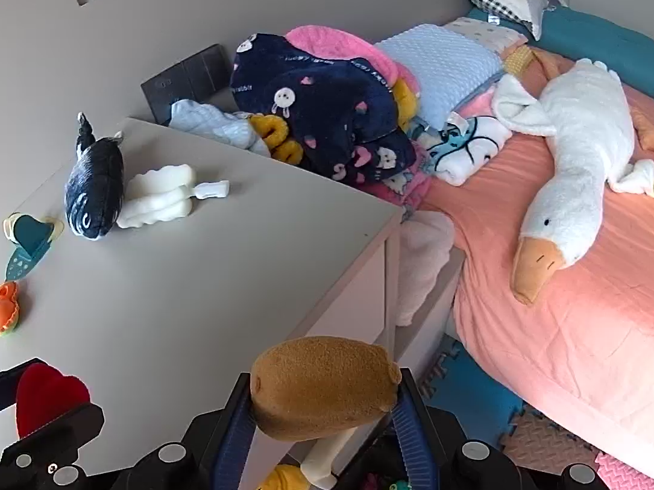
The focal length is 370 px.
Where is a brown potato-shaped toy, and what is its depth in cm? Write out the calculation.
Pixel: (313, 386)
Endpoints: (251, 396), (401, 375)
Apparent size = sqrt((401 - 251)^2 + (396 - 375)^2) = 151 px
Actual size ≈ 4.2 cm
Depth = focal length * actual size / apparent size = 370 * 4.2 / 151 = 10.3 cm
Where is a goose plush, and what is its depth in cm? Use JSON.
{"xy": [584, 116], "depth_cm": 59.7}
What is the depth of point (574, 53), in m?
1.025
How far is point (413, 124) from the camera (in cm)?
65.9
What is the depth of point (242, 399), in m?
0.101
